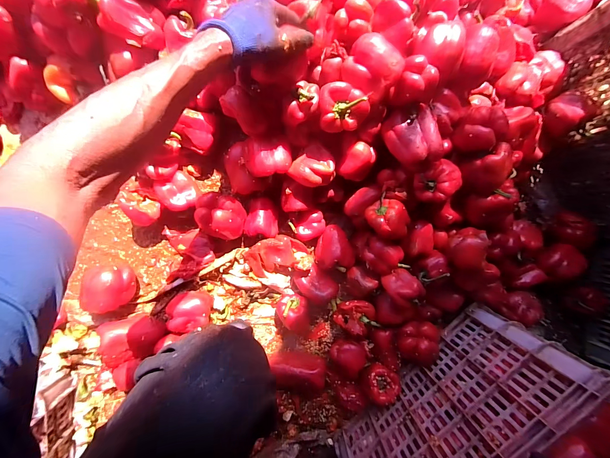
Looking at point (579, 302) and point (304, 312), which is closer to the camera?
point (304, 312)

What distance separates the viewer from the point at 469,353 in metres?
0.59

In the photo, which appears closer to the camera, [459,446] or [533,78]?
[459,446]

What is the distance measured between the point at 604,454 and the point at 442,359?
0.27 meters

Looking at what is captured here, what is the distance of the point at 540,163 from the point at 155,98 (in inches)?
37.53

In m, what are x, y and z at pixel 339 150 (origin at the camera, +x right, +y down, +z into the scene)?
(0.067, -0.153, 0.542)

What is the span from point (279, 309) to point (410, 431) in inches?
13.79

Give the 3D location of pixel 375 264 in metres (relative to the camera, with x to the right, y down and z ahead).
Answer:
(0.149, 0.074, 0.589)

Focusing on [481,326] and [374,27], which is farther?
[481,326]

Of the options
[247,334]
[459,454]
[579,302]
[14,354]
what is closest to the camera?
[14,354]

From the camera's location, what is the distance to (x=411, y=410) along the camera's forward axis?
1.904 ft

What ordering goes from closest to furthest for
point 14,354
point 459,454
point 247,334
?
1. point 14,354
2. point 247,334
3. point 459,454

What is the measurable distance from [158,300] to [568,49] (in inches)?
42.49

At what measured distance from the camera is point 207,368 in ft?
0.74

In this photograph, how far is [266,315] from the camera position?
663 millimetres

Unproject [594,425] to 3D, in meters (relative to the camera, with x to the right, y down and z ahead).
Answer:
(0.402, 0.274, 0.388)

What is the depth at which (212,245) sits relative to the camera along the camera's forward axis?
626 mm

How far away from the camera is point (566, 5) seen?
23.96 inches

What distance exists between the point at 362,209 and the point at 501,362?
0.39m

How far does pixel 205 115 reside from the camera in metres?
0.56

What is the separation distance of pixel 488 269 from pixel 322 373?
0.42 meters

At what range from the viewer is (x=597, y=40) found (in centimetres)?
57.4

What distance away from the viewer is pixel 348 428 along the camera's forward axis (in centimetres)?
66.4
